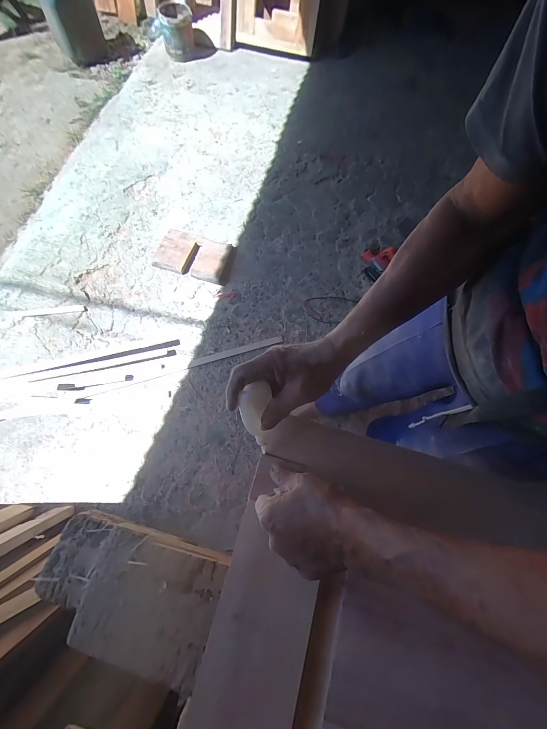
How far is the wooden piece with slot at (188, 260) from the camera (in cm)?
139.6
